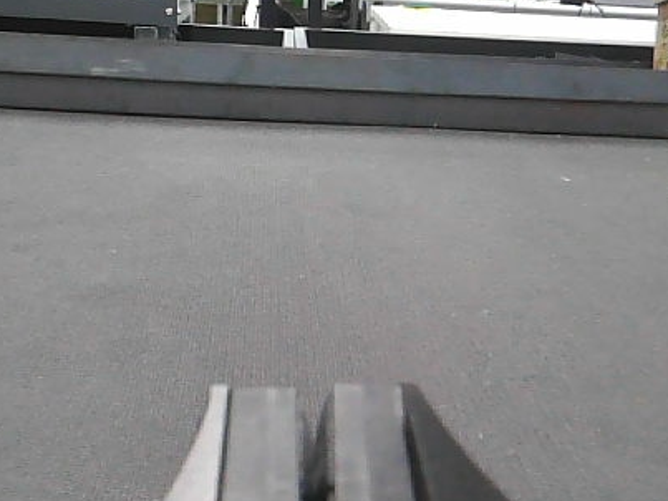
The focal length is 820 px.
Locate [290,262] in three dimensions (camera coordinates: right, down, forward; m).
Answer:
(-0.030, 0.009, 0.563)

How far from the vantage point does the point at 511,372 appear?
0.445 meters

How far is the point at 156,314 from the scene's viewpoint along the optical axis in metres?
0.479

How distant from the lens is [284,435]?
10.1 centimetres

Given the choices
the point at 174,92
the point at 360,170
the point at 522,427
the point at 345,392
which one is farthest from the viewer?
the point at 174,92

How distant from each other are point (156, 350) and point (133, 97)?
1.897 ft

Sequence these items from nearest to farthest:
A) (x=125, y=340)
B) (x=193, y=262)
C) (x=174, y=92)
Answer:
(x=125, y=340) → (x=193, y=262) → (x=174, y=92)

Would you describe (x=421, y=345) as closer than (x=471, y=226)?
Yes

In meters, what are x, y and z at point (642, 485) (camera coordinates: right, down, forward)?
(0.133, 0.101, 0.365)

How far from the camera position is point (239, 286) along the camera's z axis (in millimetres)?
523

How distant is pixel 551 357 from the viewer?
1.523 feet

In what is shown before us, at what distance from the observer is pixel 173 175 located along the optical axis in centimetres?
73.0

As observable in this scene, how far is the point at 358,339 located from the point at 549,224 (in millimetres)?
269

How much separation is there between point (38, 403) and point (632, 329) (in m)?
0.340

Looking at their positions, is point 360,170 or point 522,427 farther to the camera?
point 360,170

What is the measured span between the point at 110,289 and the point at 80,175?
0.241 m

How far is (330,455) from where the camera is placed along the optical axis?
9.8cm

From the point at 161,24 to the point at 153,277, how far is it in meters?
1.279

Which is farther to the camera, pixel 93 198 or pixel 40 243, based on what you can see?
pixel 93 198

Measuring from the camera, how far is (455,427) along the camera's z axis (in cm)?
39.4

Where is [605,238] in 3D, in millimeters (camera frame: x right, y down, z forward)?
(212, -10, 650)

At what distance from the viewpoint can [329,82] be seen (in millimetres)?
951
